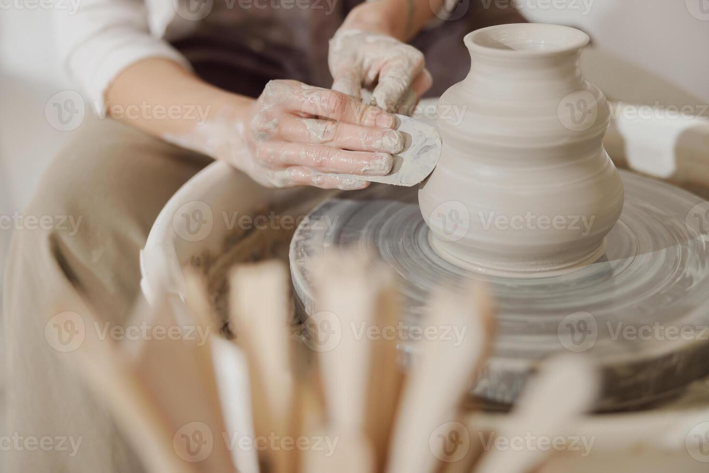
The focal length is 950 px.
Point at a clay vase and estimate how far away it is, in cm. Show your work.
Pixel: (523, 157)
Endpoints: (514, 274), (531, 23)
Size in the image = √((531 − 514)² + (274 − 23)²) = 252 px
True size ≈ 17.5 cm
Distance = focal length × true size ÷ size in the image = 950 × 17.5 ÷ 252 = 66.0 cm
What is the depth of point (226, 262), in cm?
80.2
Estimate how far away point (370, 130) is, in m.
0.701
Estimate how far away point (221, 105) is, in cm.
84.0
